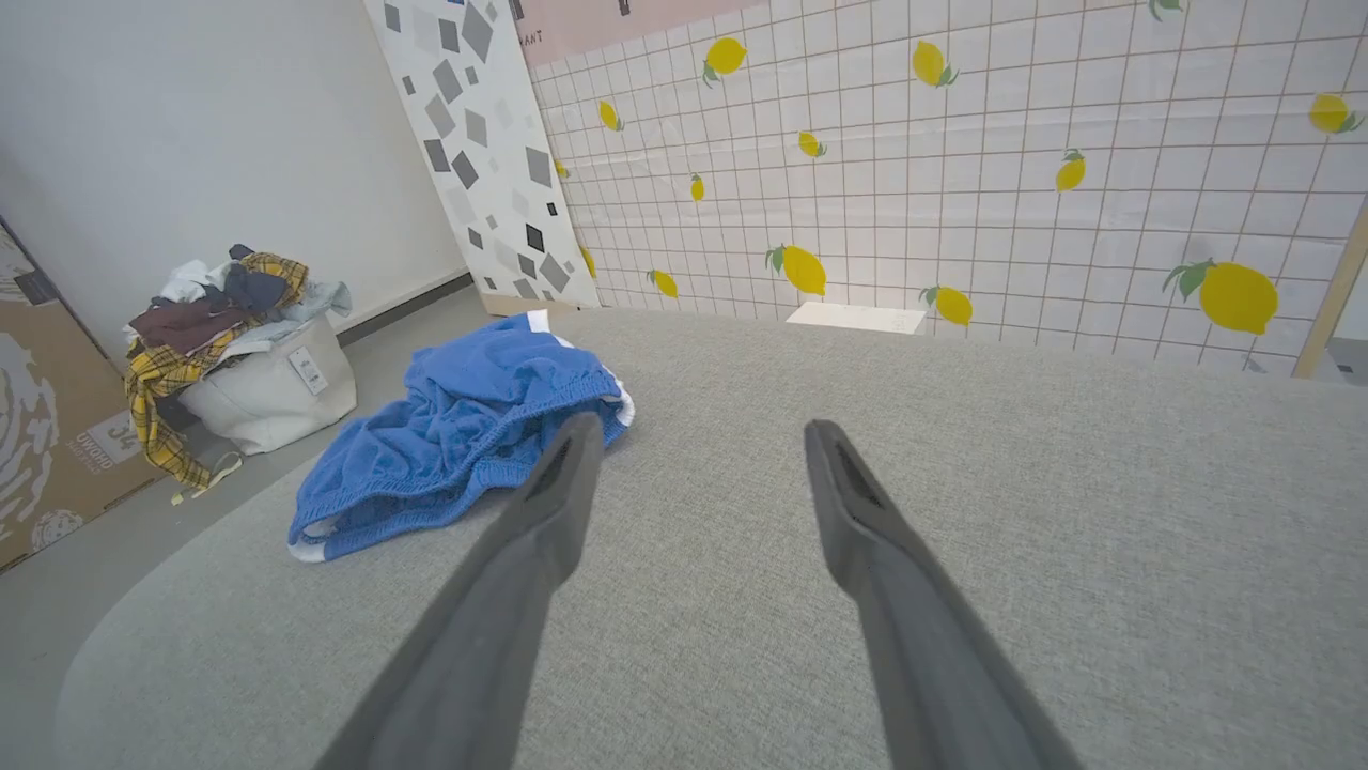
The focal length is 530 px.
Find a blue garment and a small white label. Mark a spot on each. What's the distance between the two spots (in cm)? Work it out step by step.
Blue garment: at (453, 442), depth ≈ 30.4 cm
Small white label: at (301, 359), depth ≈ 123.1 cm
Offset across the image ≈ 77.4 cm
Depth offset = 123.1 - 30.4 = 92.7 cm
Total distance = sqrt(offset across the image^2 + depth offset^2) = sqrt(77.4^2 + 92.7^2) = 120.8 cm
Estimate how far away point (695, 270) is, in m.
1.101
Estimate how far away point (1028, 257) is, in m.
0.734
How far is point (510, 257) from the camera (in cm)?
144.9
